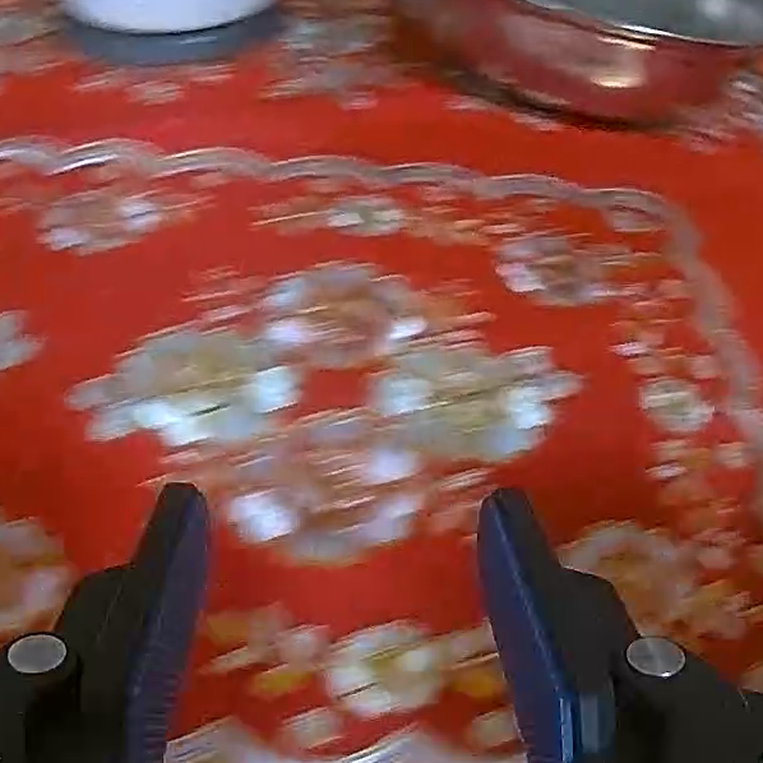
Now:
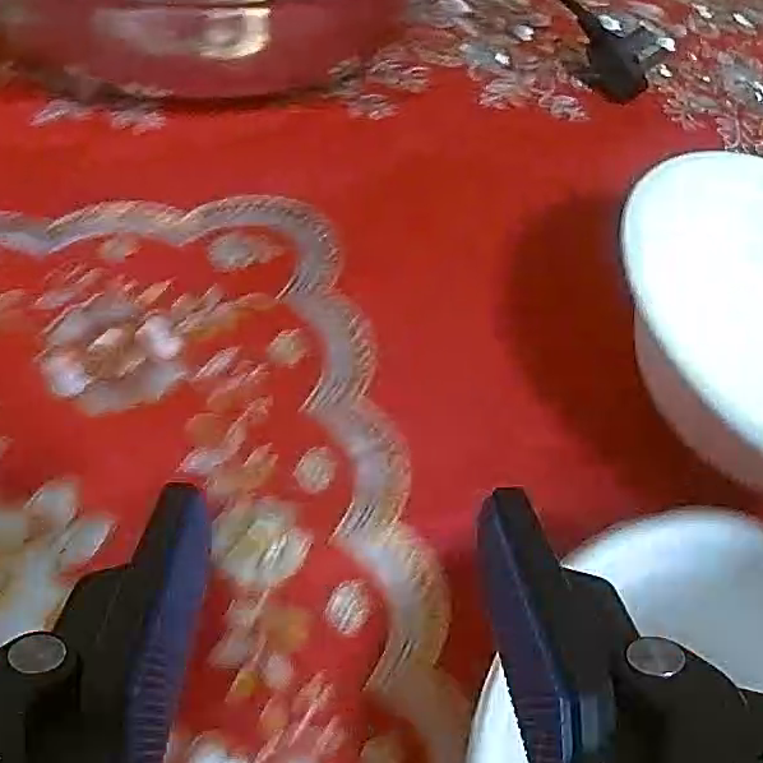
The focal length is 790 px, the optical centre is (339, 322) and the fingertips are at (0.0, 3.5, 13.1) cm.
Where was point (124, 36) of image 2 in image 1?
[533, 51]
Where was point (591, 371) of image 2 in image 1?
out of view
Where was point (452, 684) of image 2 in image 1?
out of view
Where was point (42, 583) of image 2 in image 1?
[533, 411]
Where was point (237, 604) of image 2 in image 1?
[664, 439]
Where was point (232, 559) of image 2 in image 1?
[659, 411]
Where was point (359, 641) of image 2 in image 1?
[747, 479]
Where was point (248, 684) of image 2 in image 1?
[676, 494]
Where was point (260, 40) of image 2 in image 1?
[631, 75]
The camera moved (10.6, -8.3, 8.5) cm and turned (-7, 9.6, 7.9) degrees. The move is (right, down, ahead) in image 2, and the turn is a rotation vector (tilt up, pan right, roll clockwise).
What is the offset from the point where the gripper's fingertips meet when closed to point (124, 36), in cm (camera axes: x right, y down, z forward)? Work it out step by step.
Same point in image 1: (533, 51)
Lens distortion: too large to triangulate
Depth by eye: about 28.0 cm
Right of the camera: about -8.2 cm
Down from the camera: about -10.9 cm
Offset = (right, down, depth) - fingertips = (-8.2, -10.9, 28.0) - (0.0, 3.5, 13.1) = (-8.2, -14.4, 14.9) cm
Between the fingers? no
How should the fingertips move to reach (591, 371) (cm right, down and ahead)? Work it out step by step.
Same point in image 1: out of view, so can't triangulate
Depth by eye: about 27.6 cm
Right of the camera: about 9.1 cm
Down from the camera: about 1.8 cm
Offset = (right, down, depth) - fingertips = (9.1, 1.8, 27.6) - (0.0, 3.5, 13.1) = (9.1, -1.7, 14.5) cm
Between the fingers? no
